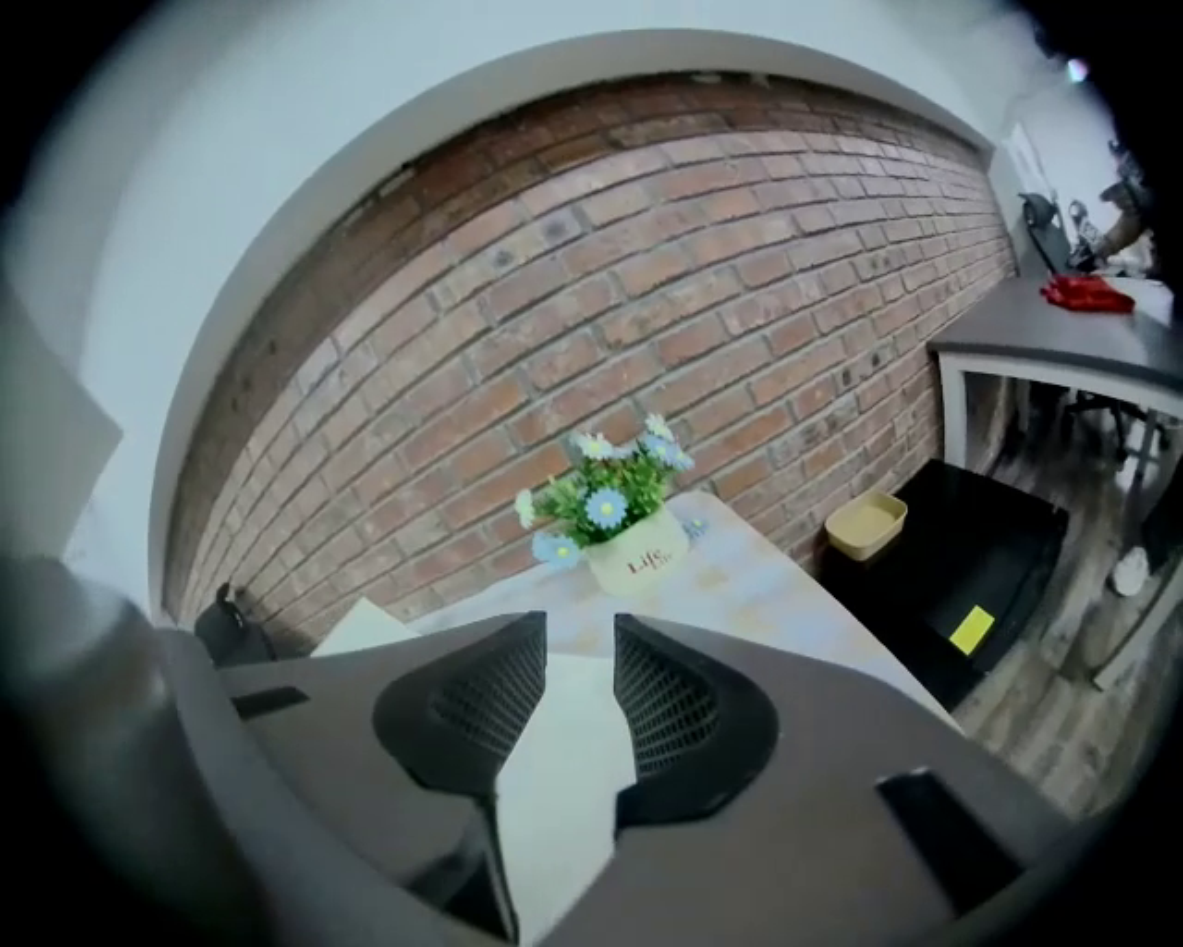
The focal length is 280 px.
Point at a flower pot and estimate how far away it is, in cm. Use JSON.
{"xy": [638, 557], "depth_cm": 29.5}
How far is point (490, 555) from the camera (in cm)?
46.6
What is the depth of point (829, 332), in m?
0.381
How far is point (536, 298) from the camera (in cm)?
35.7
